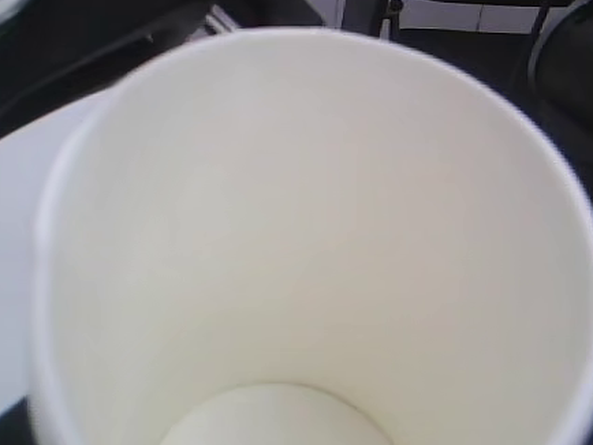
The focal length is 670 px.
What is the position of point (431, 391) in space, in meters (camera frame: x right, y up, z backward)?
(0.022, -0.028, -0.114)

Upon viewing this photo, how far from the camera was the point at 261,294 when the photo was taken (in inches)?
4.92

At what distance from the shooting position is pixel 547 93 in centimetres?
41.1

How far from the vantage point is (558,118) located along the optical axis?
16.15 inches

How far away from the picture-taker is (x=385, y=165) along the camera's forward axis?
0.343 feet

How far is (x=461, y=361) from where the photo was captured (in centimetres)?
10.3

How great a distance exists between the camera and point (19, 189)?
522 mm

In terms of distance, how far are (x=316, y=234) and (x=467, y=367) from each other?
3.3cm

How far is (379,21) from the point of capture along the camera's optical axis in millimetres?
1221

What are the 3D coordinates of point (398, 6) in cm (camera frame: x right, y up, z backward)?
(17.8, 37.9, -116.3)

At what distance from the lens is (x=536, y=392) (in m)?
0.082

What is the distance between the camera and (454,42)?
5.199 ft

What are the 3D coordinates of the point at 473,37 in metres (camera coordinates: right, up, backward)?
(0.427, 0.448, -1.619)
